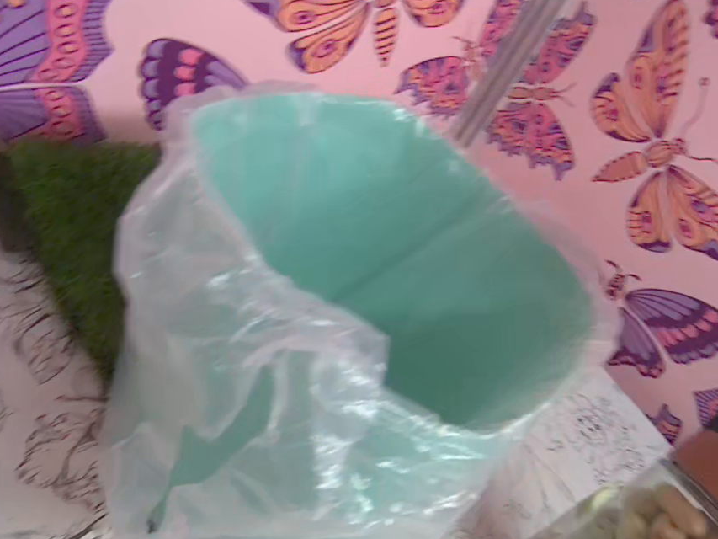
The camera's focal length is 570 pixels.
**Which is farther away in this picture, pixel (268, 393) or the green grass tuft near (72, 226)?**
Of pixel (268, 393) and the green grass tuft near (72, 226), the one with the larger depth is the green grass tuft near (72, 226).

**How far apart are pixel (406, 65) and the green grass tuft near (72, 226) in real space, point to point?**
The straight-line distance between pixel (406, 65) and the green grass tuft near (72, 226) is 47.5 centimeters.

**Give an estimate of the distance between pixel (268, 393) and pixel (551, 184).**
Measured in 3D, the distance from pixel (268, 393) to pixel (551, 184) is 78.2 centimeters.

**Say the depth of pixel (652, 96).**
From where the picture was taken, pixel (652, 96) is about 77.7 centimeters away.

**Pixel (82, 114) is how far from pixel (168, 344)?**
The segment joining pixel (168, 344) and pixel (82, 114) has a length of 41.8 centimeters.

**How much distance separates the camera from pixel (168, 344)?**
Pixel (168, 344) is at a depth of 20.0 centimeters.

**Pixel (406, 65) and pixel (82, 114): which of them is farther from the lens?**
Depth comparison of pixel (406, 65) and pixel (82, 114): the farther is pixel (406, 65).

